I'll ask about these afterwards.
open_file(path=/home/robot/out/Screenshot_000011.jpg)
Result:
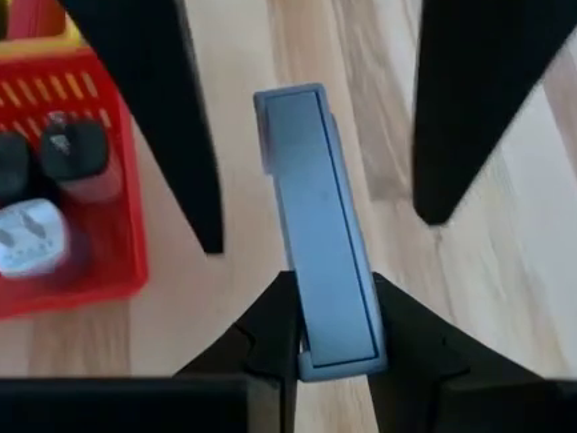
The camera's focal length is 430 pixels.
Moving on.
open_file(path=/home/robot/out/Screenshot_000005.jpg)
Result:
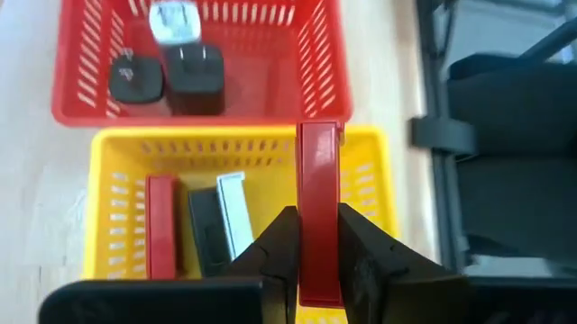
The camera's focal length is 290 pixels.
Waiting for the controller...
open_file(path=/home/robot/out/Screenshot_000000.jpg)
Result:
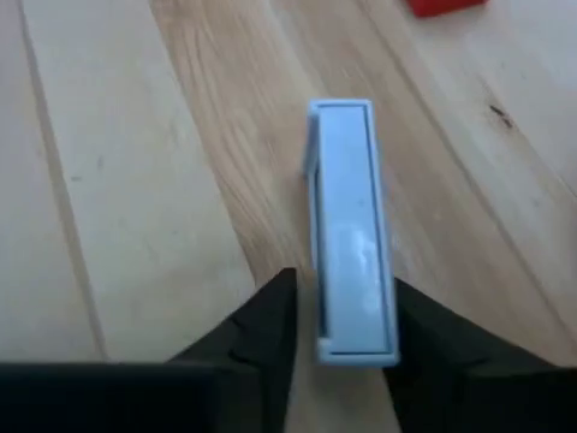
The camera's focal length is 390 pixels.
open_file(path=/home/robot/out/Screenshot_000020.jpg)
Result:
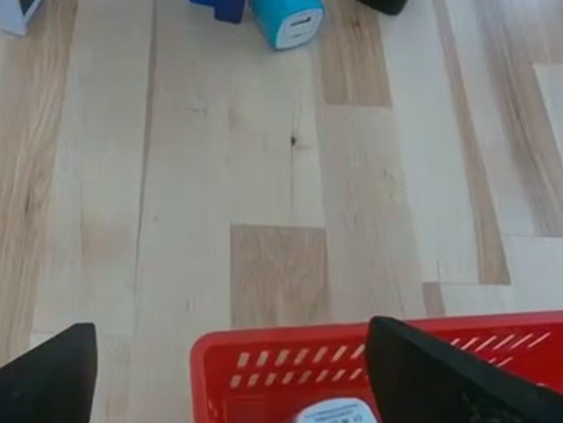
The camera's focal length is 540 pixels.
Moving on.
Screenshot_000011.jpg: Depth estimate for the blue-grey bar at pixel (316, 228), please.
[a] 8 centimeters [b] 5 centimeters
[a] 8 centimeters
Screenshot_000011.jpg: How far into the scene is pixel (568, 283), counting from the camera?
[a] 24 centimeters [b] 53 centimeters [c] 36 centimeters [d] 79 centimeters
[a] 24 centimeters
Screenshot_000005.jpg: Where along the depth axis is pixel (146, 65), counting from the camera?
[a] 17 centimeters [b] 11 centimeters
[a] 17 centimeters
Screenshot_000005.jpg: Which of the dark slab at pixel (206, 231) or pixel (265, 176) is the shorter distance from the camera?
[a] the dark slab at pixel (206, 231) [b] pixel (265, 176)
[a] the dark slab at pixel (206, 231)
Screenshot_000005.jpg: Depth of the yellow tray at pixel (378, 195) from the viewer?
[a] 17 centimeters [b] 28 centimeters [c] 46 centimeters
[a] 17 centimeters
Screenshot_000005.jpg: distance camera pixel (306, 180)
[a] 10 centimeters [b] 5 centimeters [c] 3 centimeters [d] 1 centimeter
[a] 10 centimeters
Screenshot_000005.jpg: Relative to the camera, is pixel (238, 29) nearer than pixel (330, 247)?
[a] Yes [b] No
[b] No
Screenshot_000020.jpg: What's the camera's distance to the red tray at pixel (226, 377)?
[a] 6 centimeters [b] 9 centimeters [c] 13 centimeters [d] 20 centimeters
[d] 20 centimeters
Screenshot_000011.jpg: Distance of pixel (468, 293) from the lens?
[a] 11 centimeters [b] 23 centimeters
[b] 23 centimeters
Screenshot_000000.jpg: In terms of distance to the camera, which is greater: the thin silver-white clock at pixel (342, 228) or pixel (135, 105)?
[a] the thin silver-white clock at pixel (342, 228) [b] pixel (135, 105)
[b] pixel (135, 105)
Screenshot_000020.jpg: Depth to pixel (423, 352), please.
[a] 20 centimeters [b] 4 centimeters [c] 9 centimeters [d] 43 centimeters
[c] 9 centimeters
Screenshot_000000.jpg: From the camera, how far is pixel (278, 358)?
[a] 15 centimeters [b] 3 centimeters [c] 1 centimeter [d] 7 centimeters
[d] 7 centimeters
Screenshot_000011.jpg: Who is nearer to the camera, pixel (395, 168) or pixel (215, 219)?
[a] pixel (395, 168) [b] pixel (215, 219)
[b] pixel (215, 219)
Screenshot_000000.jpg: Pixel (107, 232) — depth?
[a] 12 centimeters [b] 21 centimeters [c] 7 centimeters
[a] 12 centimeters
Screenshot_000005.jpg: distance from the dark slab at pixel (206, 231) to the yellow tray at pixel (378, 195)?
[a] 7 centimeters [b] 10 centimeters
[b] 10 centimeters
